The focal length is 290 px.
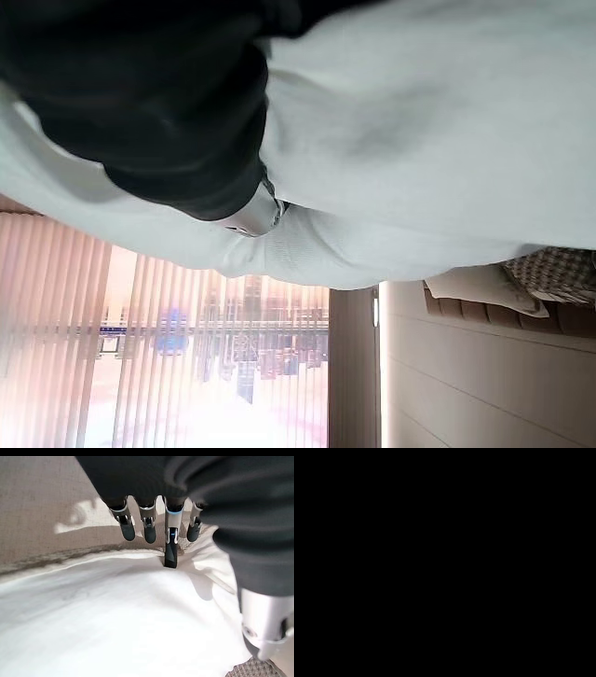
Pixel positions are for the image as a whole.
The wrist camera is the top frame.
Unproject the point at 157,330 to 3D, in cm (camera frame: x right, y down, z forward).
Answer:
(-77.1, 56.4, 181.3)

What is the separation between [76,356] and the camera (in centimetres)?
168.4

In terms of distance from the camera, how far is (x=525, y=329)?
1.072 meters

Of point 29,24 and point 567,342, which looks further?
point 567,342

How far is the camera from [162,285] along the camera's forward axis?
6.059 feet

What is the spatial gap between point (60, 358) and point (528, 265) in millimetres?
2248

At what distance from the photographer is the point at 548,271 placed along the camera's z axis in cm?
90.1

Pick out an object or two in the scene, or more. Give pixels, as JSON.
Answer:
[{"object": "pillow", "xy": [484, 285]}]

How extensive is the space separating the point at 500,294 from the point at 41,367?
7.415 ft

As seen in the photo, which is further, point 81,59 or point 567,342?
point 567,342

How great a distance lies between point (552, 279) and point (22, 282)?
2402 mm

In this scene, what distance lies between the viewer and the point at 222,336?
191.1cm

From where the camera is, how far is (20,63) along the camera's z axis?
0.351 feet

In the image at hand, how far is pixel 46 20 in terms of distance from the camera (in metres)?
0.096

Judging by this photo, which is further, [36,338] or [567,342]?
[36,338]

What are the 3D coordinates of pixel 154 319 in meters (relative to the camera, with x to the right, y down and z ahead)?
(-0.795, 0.502, 1.814)

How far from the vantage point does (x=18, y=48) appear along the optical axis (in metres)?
0.102

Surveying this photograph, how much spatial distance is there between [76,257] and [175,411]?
42.94 inches
